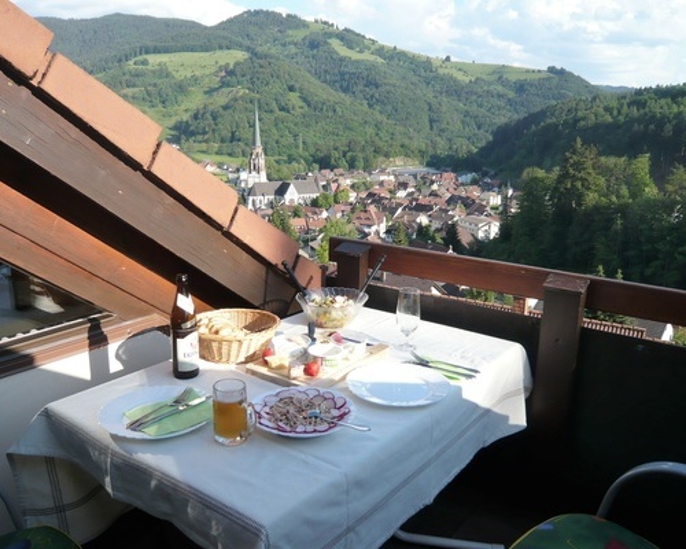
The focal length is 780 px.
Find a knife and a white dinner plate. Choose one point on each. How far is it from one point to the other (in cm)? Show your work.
Knife: pixel (170, 412), depth ≈ 173.6 cm
White dinner plate: pixel (137, 400), depth ≈ 180.1 cm
Difference across the image ≈ 9.2 cm
Depth difference = 180.1 - 173.6 = 6.5 cm
Distance = √(difference across the image² + depth difference²) = √(9.2² + 6.5²) = 11.3 cm
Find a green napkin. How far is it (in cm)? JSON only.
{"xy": [173, 419], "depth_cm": 170.9}
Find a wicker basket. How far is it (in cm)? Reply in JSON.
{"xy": [242, 336], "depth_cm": 203.6}
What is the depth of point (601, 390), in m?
2.387
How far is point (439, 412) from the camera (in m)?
1.798
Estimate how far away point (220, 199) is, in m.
2.409
